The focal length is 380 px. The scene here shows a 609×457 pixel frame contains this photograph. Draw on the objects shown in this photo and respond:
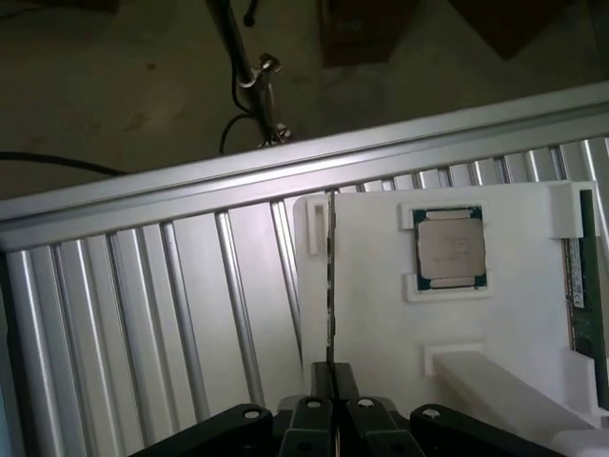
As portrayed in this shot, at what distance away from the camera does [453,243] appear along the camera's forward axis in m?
0.241

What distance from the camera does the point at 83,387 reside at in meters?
0.259

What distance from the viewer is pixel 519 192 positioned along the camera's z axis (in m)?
0.256

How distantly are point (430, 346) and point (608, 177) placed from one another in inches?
6.94

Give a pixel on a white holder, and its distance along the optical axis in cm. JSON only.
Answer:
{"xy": [381, 314], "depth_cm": 25.2}

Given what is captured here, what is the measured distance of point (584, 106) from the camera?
26.4 centimetres

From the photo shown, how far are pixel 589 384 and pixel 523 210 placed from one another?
0.376ft

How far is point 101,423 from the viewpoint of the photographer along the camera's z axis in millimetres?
257

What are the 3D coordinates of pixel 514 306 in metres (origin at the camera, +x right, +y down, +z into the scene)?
(0.143, 0.050, 0.252)

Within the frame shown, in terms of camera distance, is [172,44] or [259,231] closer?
[259,231]

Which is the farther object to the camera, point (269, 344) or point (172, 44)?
point (172, 44)

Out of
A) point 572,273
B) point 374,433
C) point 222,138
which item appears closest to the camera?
point 374,433

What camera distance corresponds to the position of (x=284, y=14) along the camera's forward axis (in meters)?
1.156

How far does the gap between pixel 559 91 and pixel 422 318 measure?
0.622ft

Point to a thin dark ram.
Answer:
(331,276)

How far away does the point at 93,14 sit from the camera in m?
1.158

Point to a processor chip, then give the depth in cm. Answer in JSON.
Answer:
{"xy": [449, 248], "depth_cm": 24.1}

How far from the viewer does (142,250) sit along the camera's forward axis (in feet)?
0.865

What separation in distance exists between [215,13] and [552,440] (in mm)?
339

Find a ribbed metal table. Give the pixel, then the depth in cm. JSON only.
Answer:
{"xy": [144, 305], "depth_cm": 26.1}

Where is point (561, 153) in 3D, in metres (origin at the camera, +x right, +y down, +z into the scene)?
(0.184, -0.056, 0.264)
